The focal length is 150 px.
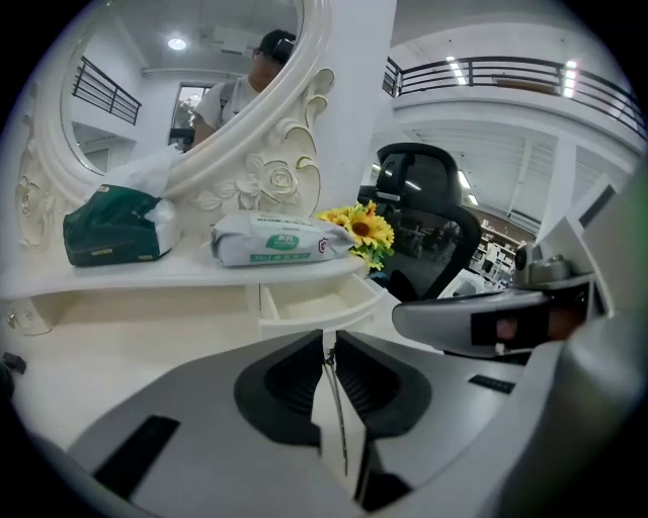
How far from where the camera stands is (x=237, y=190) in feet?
0.693

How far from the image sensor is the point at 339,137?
0.290 m

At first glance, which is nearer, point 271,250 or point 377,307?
point 271,250

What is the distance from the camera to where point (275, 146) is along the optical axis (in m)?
0.208

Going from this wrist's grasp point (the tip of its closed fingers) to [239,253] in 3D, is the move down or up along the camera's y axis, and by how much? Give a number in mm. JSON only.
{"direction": "up", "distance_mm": 58}

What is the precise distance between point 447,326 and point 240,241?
0.179 m

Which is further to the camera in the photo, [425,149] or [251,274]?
[425,149]

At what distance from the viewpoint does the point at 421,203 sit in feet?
1.180

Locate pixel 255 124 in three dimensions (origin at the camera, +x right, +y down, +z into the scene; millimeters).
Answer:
(-102, -194, 168)

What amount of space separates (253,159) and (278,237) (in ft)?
0.502

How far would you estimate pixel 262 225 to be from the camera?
167 mm

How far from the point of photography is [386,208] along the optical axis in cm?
45.2

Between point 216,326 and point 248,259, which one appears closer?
point 248,259

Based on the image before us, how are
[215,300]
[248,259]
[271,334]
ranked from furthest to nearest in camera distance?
[215,300] → [248,259] → [271,334]

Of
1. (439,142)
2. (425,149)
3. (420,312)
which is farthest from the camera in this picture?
(439,142)

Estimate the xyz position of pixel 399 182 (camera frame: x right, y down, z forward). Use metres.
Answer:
(0.205, -0.212, 0.378)

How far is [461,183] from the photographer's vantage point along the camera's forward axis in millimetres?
316

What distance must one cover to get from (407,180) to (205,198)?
488mm

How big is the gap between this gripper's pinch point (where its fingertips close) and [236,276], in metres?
0.115

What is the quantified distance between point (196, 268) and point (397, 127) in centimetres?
333.1

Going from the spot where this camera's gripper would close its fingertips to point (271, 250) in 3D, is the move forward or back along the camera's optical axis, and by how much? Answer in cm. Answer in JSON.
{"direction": "forward", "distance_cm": 4.2}

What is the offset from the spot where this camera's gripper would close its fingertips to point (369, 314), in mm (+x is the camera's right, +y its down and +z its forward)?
(46, 18, 73)

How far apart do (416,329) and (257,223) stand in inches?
7.32

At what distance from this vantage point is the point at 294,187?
0.240 metres

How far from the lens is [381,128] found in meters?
2.296

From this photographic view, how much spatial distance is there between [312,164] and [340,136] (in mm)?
129

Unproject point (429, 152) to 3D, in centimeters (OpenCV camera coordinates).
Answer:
(27.5, -28.1, 31.0)
